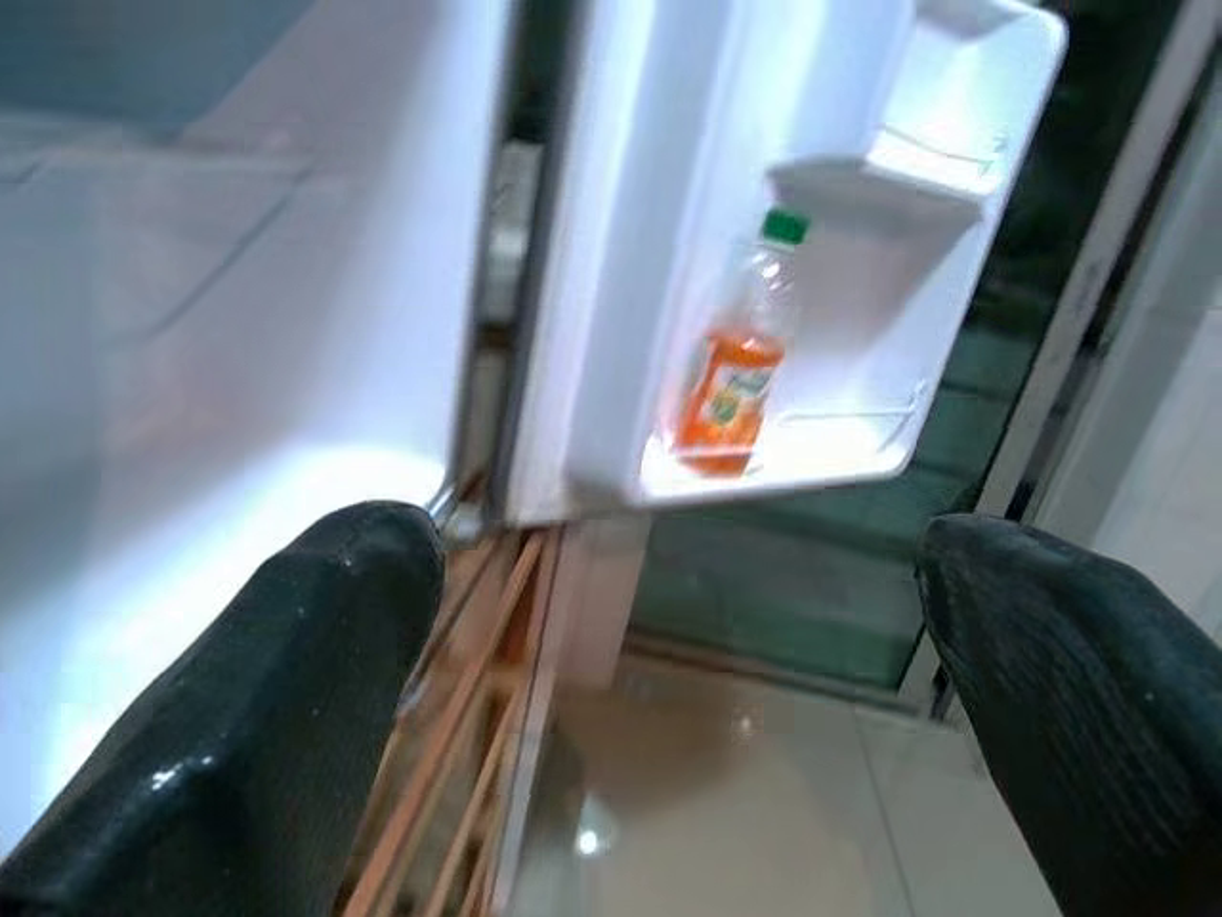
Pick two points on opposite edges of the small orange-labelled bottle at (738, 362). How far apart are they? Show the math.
True span ≈ 19.0 cm
Endpoints: (704, 473), (786, 213)
Span in the image = √((786 - 704)² + (473 - 213)²) = 273 px
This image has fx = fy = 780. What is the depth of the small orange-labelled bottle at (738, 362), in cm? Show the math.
Depth = focal length · true span / span in the image = 780 · 19.0 / 273 = 54.3 cm
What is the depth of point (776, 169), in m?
0.52
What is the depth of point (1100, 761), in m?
0.07
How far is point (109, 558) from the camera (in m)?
0.37
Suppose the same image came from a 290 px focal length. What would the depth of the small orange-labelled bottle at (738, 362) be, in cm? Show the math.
Depth = focal length · true span / span in the image = 290 · 19.0 / 273 = 20.2 cm
